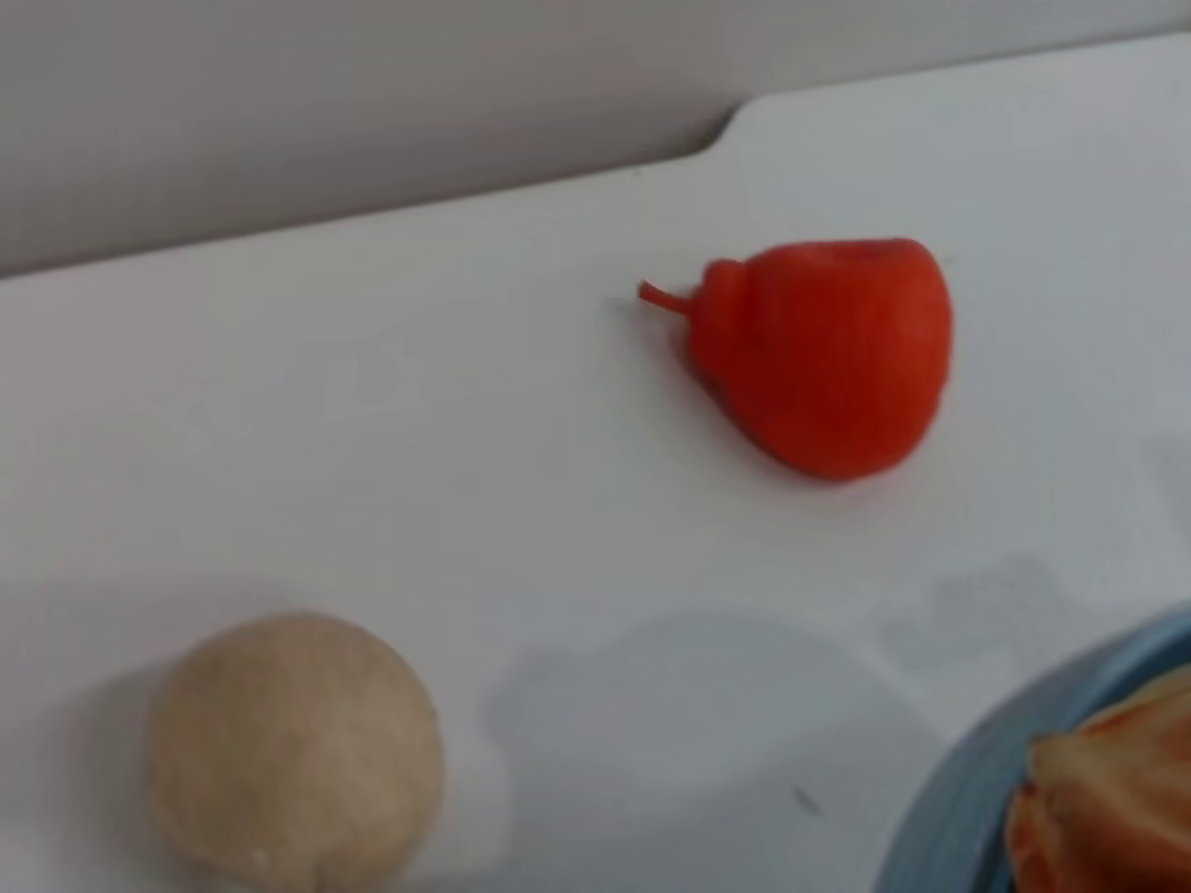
Q1. Which one's further back, the orange toy fruit near (821, 339) or the beige ball?
A1. The orange toy fruit.

Q2. Does a 4cm opening suffice to grasp the orange toy fruit near (821, 339) across its width? Yes or no?
A2. No.

Q3. dist the orange toy fruit near (821, 339) to the beige ball near (294, 745)?
A3. 20cm.

